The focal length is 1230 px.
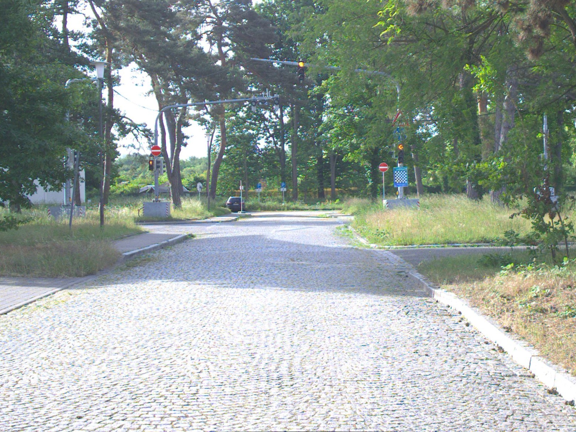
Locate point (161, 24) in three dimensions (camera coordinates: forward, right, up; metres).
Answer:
(73.92, -7.55, 11.39)

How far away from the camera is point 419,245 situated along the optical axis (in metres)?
33.9

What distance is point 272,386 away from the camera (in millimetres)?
9686

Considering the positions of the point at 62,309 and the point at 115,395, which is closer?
the point at 115,395

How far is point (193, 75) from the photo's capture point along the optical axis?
73440 mm

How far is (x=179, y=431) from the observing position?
7.96 m

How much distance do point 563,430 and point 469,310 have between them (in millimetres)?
7110

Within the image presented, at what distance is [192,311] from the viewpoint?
16.1m

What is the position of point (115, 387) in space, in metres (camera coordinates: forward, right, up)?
(9.79, -1.37, -1.35)

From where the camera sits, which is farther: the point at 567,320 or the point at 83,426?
the point at 567,320

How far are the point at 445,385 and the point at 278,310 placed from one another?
6.45 meters

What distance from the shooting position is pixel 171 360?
11.3 m

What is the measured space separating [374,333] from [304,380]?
3731 millimetres

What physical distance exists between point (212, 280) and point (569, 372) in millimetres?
12365

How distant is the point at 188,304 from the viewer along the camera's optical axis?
56.5ft

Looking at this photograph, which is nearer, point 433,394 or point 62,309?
point 433,394

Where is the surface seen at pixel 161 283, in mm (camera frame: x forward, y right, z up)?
(21385, -2182, -1169)

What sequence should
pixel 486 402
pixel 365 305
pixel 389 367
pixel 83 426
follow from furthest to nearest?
pixel 365 305
pixel 389 367
pixel 486 402
pixel 83 426

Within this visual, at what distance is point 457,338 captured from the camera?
13.1 m

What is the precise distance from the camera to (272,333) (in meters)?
13.3

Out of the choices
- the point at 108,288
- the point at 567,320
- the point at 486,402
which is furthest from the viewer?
the point at 108,288

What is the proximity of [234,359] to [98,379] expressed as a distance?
1.49 m

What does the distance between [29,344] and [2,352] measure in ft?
1.98
